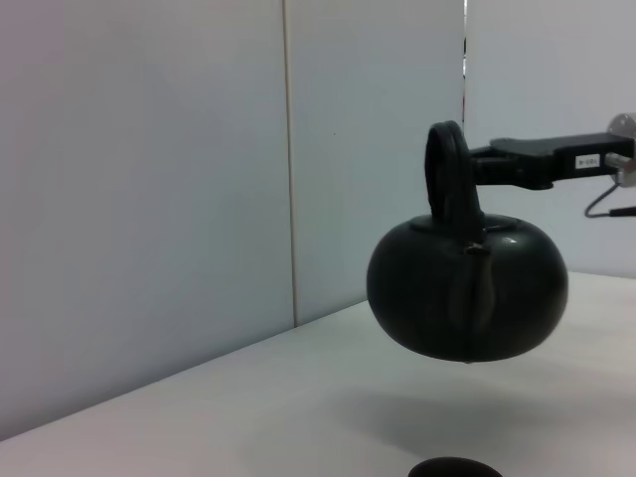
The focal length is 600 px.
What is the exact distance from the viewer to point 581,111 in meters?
0.801

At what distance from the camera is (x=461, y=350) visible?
13.73 inches

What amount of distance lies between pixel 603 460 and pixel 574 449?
0.019 m

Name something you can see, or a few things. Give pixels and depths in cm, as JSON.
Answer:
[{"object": "pale wall", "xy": [150, 199], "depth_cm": 50.9}, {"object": "teapot", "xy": [467, 288], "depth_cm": 33.8}]

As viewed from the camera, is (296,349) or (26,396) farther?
(296,349)

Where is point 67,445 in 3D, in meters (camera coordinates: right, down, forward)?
(-0.170, 0.143, 0.425)

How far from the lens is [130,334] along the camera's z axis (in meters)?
0.510

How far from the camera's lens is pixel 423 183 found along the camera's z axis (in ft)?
2.722

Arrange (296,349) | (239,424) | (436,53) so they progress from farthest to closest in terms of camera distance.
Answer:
(436,53) → (296,349) → (239,424)

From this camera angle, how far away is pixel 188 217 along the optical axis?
0.539 m

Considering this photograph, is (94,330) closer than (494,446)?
No

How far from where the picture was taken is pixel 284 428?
435 mm

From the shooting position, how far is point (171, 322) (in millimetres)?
539

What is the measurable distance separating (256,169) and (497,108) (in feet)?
1.431

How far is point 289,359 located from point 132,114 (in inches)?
10.16

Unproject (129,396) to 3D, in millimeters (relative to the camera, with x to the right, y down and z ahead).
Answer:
(-150, 128, 503)

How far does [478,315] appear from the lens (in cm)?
33.8

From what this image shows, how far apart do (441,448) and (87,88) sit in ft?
1.184
